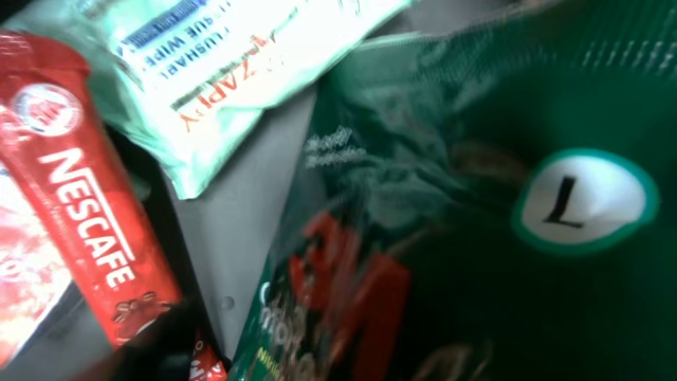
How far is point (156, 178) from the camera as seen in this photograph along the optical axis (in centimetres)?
13.4

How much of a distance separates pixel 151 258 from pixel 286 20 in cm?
9.3

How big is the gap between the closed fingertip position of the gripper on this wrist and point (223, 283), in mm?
69

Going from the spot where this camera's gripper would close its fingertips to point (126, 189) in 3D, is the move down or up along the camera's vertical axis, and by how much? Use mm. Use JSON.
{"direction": "up", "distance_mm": 34}

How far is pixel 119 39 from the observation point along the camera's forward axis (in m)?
0.106

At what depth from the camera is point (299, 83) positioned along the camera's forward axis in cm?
12.4

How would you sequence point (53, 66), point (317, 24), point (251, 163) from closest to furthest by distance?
point (53, 66) → point (317, 24) → point (251, 163)

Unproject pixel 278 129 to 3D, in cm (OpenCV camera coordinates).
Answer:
(-2.5, -2.5, 14.1)

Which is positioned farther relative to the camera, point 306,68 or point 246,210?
point 246,210

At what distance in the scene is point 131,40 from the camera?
0.349 feet

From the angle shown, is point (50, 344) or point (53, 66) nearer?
point (53, 66)

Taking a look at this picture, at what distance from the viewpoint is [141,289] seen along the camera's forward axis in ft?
0.384

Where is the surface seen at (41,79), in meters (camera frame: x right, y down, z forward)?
(-0.084, -0.031, 0.096)

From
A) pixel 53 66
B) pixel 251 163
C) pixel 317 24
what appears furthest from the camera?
pixel 251 163

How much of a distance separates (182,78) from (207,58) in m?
0.011

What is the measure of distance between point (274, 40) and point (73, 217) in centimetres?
8.5

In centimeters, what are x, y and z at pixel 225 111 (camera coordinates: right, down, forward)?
(-3.9, -2.7, 11.7)

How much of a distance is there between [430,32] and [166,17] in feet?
0.335

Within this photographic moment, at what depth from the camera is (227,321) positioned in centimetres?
14.7

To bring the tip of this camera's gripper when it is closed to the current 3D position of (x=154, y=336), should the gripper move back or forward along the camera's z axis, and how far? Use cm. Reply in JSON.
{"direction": "back", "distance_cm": 2.4}

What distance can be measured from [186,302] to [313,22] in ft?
0.389

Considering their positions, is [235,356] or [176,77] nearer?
[176,77]

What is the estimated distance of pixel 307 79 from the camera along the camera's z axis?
12.5 centimetres

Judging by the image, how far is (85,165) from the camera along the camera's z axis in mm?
102

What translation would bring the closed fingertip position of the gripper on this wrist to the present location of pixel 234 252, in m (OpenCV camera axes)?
(-0.043, -0.008, 0.049)

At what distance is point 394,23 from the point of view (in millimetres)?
143
